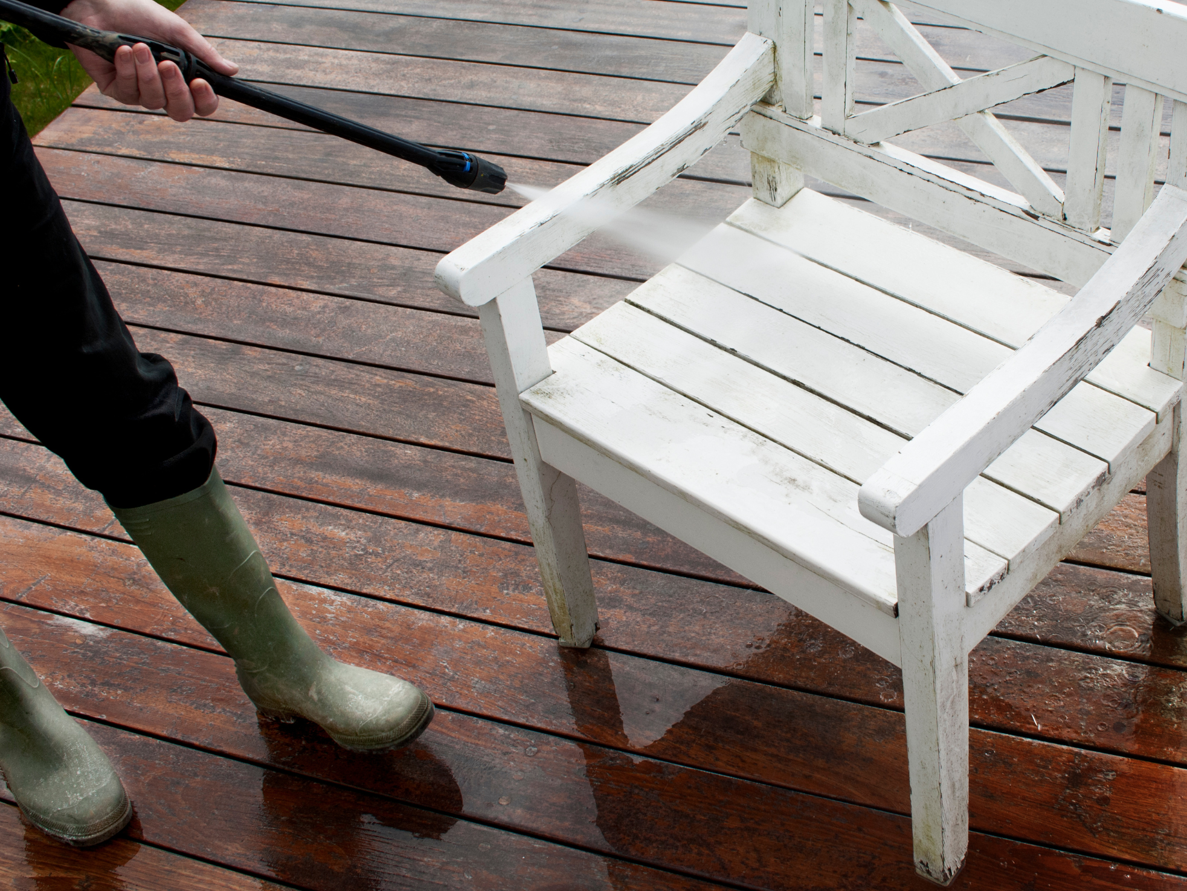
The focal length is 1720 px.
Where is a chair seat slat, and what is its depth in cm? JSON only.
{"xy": [725, 472], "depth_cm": 173.2}
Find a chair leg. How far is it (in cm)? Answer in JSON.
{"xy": [531, 468], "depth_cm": 189.1}
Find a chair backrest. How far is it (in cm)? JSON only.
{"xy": [1003, 11], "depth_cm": 169.3}
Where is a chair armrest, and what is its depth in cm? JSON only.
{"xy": [1033, 373], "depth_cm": 153.2}
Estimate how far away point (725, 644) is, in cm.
208.4
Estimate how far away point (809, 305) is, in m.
1.919
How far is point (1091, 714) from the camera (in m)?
1.972
